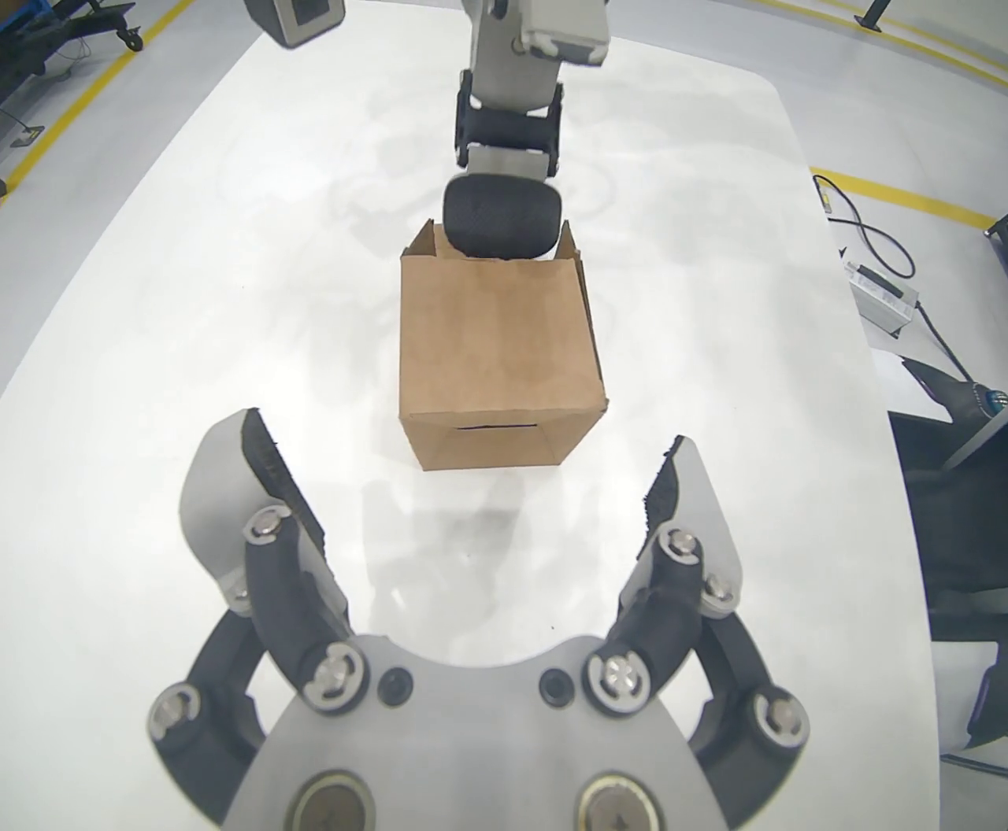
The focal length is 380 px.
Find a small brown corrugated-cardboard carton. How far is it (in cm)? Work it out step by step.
Location: (498, 356)
Endpoints: (400, 345), (594, 345)
Apparent size = 594 - 400 = 194 px
True size ≈ 8.2 cm
Depth = focal length · true size / apparent size = 380 · 8.2 / 194 = 16.1 cm
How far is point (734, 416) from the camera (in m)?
0.24
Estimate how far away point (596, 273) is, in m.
0.28
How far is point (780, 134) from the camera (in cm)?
36.9
